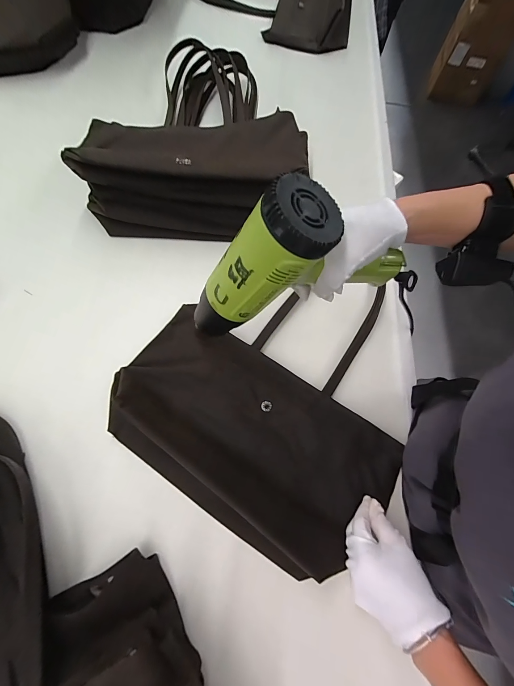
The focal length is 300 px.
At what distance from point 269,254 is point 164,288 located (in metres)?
0.354

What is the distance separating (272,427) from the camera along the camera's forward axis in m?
0.438

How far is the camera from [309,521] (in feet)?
1.244

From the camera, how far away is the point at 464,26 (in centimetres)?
159.0

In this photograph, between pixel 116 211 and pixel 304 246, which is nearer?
pixel 304 246

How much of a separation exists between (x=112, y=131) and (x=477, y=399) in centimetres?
72.8

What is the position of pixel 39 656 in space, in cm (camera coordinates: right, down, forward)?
(-21.7, 31.2, 29.5)

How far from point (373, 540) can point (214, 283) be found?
34.2 centimetres

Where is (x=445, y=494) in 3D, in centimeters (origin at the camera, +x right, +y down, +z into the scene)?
(19.7, 15.8, 31.1)

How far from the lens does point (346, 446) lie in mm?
426

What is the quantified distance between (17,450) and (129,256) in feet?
1.151

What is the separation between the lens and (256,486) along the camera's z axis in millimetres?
393

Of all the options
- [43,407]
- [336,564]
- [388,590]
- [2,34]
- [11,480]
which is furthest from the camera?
[2,34]

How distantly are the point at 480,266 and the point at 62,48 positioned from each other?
3.294ft

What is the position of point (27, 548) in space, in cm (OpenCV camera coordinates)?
(-27.6, 24.8, 35.7)

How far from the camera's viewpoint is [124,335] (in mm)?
523

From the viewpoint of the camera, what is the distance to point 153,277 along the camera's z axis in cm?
54.6

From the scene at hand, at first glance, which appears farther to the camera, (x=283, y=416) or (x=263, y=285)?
(x=283, y=416)

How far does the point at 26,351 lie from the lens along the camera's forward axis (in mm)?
485

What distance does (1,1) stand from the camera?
0.663 m

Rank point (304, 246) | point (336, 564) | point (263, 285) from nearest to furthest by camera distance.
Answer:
point (304, 246) < point (263, 285) < point (336, 564)

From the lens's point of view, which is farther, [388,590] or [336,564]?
[336,564]

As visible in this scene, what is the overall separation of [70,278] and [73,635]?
48.9 centimetres
